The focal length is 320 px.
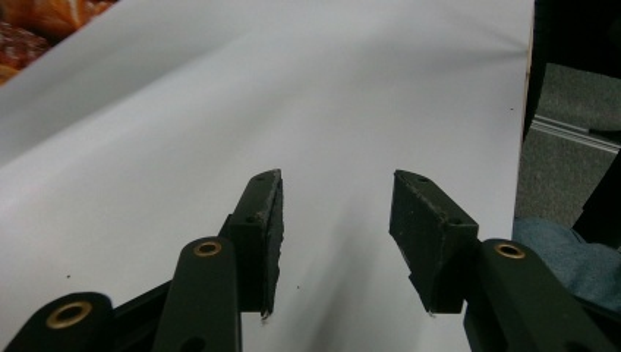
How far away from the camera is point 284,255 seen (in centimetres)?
15.0

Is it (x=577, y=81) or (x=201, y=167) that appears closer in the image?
(x=201, y=167)

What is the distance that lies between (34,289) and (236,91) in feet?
0.510

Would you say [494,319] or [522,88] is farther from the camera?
[522,88]

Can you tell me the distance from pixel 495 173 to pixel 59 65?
317mm

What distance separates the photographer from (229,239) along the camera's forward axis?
0.247 ft

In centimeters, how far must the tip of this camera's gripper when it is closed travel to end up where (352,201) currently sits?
5.8

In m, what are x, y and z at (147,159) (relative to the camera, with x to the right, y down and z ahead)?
(-0.095, -0.010, 0.185)

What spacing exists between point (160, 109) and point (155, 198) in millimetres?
75

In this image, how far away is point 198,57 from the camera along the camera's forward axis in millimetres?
251

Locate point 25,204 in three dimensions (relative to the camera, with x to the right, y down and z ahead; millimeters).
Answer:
(-148, 15, 164)

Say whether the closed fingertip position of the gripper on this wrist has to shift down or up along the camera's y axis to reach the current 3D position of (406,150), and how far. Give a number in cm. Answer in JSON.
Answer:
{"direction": "up", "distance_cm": 2.3}

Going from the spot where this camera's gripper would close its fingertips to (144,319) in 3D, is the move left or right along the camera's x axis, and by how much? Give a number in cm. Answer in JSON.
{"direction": "left", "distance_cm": 4.4}

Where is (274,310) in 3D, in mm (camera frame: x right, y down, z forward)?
(-15, 57, 134)

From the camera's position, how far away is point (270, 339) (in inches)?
5.02

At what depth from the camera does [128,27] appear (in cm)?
27.9

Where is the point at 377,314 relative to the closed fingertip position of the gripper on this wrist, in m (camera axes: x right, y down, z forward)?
(0.019, 0.051, 0.021)

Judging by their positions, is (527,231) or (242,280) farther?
(527,231)

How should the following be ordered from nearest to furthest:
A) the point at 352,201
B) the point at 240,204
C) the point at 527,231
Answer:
1. the point at 240,204
2. the point at 352,201
3. the point at 527,231

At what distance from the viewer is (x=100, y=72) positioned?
23.6 centimetres

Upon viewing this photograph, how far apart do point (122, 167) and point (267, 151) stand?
0.083 meters

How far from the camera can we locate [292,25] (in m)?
0.286

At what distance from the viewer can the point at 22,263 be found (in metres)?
0.144

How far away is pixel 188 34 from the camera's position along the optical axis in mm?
273

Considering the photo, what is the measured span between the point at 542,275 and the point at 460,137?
6.09 inches

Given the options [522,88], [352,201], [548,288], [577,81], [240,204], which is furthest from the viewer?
[577,81]

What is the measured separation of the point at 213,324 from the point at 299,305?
0.295ft
